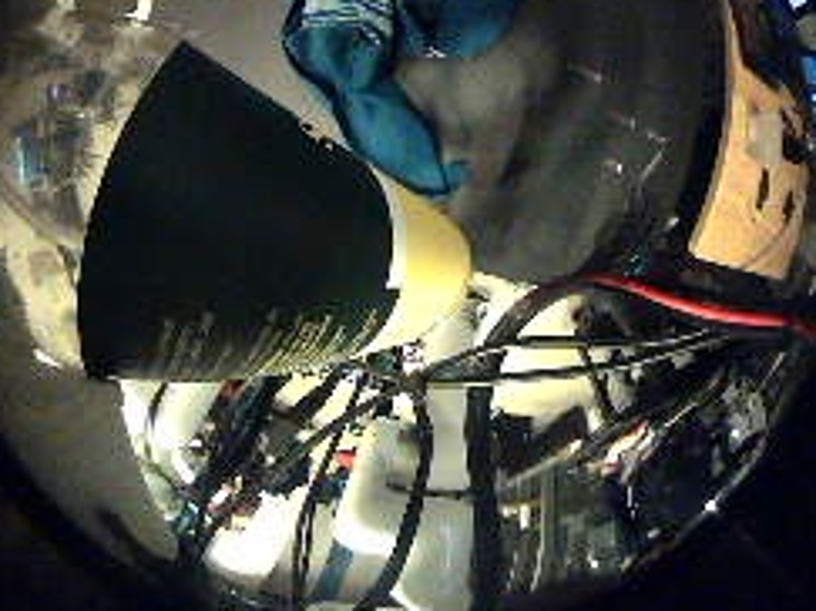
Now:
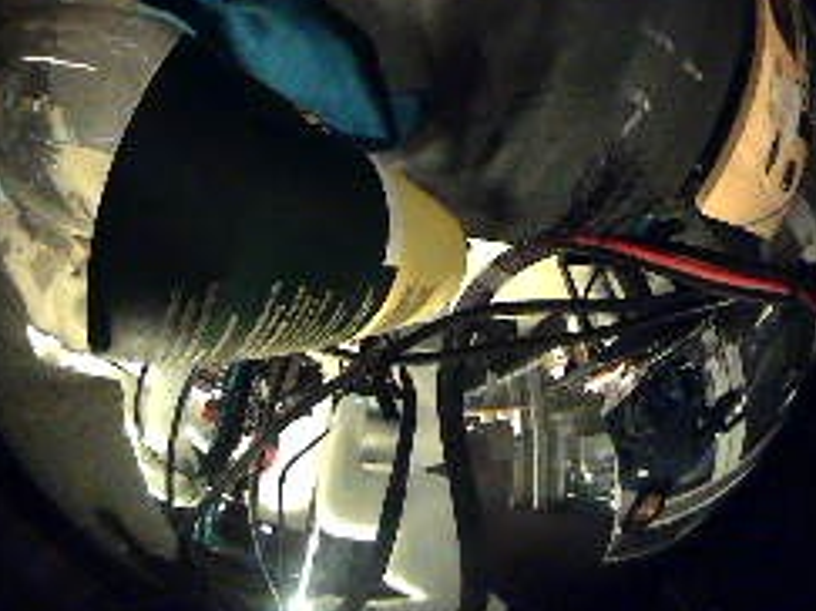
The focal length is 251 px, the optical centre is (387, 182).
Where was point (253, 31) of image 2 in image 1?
[366, 114]
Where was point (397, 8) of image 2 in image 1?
[456, 110]
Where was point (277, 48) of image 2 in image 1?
[380, 128]
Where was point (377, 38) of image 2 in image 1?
[442, 127]
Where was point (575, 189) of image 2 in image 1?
[575, 234]
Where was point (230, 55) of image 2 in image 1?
[348, 122]
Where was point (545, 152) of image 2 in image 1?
[549, 205]
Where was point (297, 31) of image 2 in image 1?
[395, 116]
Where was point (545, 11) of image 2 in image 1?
[543, 111]
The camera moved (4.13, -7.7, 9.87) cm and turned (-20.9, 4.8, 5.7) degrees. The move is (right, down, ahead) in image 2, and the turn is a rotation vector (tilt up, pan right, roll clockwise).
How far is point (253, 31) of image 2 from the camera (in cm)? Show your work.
Match in image 1: (366, 114)
Lens distortion: too large to triangulate
Estimated depth ~ 17.4 cm
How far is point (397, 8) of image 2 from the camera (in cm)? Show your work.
Match in image 1: (456, 110)
Lens distortion: too large to triangulate
Estimated depth ~ 16.6 cm
